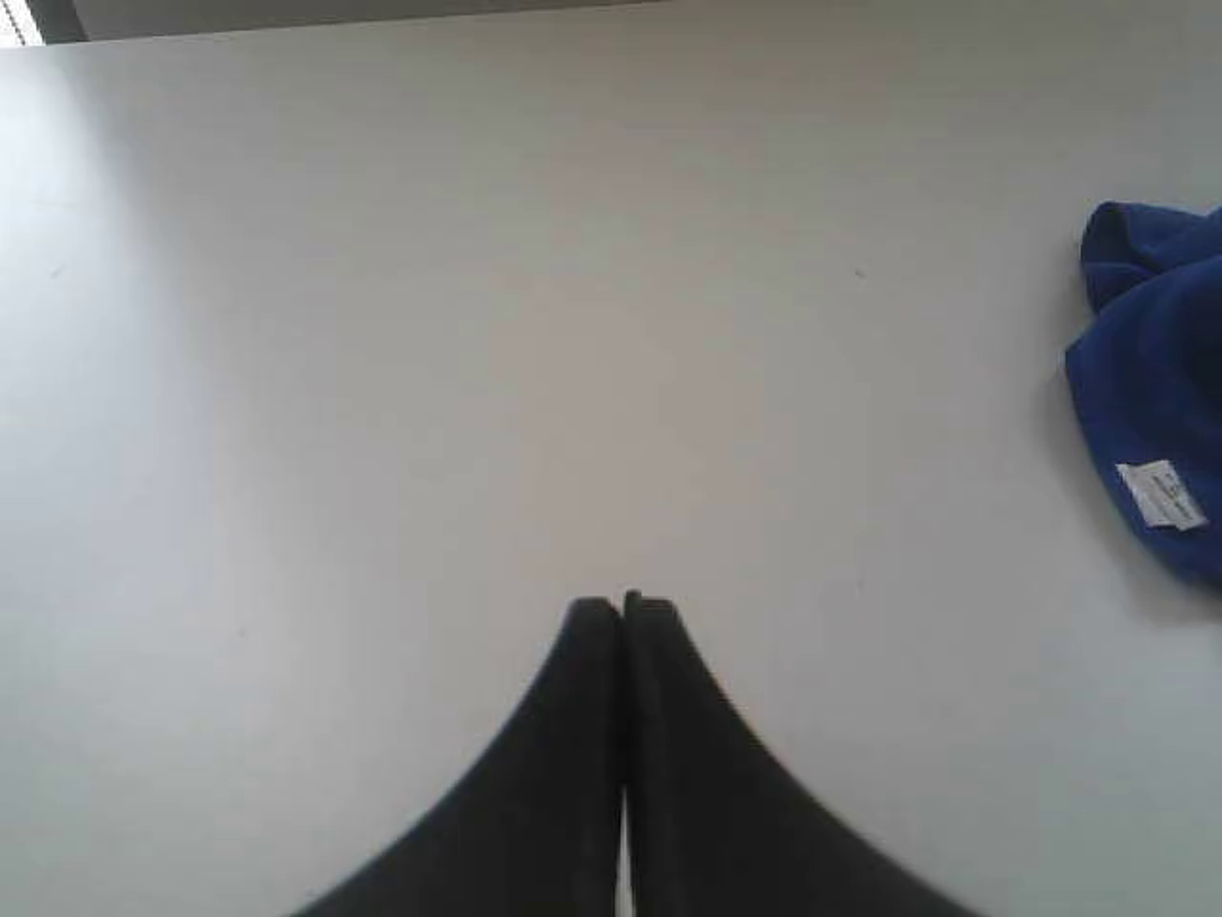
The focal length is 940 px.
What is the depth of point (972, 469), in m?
0.31
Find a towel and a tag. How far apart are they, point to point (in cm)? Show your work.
Towel: pixel (1158, 411), depth ≈ 31.1 cm
Tag: pixel (1161, 493), depth ≈ 29.2 cm
Gap across the image ≈ 2.7 cm
Depth gap = 31.1 − 29.2 = 1.9 cm
Straight-line distance = √(gap across the image² + depth gap²) = √(2.7² + 1.9²) = 3.3 cm
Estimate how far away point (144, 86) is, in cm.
58.9
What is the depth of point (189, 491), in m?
0.31
